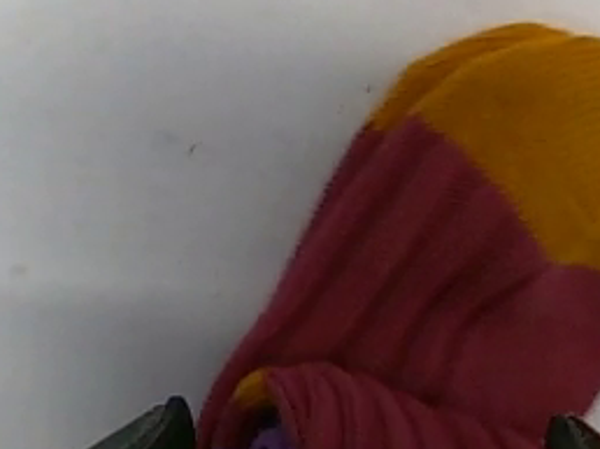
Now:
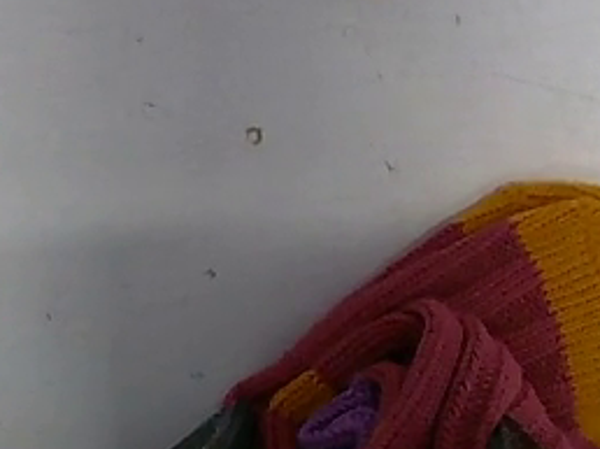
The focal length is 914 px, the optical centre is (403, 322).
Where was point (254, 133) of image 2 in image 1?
out of view
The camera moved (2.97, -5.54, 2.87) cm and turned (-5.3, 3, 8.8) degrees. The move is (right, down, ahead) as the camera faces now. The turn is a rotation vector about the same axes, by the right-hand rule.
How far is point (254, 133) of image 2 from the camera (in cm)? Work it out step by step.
Same point in image 1: out of view, so can't triangulate
Estimated depth ≈ 14.1 cm
